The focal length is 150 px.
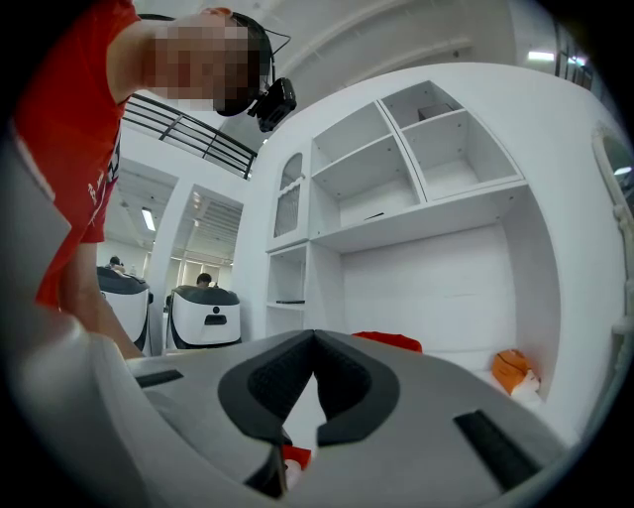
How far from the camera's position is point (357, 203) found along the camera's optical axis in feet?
2.267

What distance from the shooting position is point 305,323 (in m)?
0.456

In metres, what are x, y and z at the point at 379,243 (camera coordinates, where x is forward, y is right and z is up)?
(0.539, 0.238, 0.035)

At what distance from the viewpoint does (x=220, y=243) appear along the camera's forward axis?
3.502m

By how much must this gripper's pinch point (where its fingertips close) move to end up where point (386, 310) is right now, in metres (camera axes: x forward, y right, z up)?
(0.404, 0.269, -0.161)

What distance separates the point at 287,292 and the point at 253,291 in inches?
25.54

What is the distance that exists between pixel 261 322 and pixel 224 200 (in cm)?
175.8

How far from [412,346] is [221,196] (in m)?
2.352

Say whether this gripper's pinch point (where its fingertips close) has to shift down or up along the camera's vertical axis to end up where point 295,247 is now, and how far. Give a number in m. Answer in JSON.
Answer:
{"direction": "up", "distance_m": 0.074}

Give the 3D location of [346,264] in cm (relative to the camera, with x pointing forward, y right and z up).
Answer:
(66.9, 13.3, -5.2)

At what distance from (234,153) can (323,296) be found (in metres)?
3.041

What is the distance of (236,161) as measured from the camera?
2.172m

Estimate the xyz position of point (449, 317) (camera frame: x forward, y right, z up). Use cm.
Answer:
(36.4, 42.4, -20.9)

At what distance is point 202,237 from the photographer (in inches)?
122.72

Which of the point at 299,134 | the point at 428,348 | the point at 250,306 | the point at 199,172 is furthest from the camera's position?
the point at 199,172

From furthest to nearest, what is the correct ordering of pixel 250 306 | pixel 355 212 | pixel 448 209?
1. pixel 250 306
2. pixel 355 212
3. pixel 448 209

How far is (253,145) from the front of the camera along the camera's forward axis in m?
2.791

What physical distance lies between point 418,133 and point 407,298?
0.567m

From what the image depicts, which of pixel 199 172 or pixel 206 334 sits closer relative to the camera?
pixel 206 334

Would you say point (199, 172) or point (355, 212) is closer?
point (355, 212)

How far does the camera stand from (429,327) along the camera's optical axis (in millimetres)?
398

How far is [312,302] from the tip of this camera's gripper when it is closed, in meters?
0.404

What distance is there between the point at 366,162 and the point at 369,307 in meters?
0.570

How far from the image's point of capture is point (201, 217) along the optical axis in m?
2.355

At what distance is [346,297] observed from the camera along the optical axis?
0.634 metres

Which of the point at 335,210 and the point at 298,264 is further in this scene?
the point at 298,264

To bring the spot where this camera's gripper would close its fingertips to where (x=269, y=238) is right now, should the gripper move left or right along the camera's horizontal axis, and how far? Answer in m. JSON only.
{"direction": "left", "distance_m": 0.219}
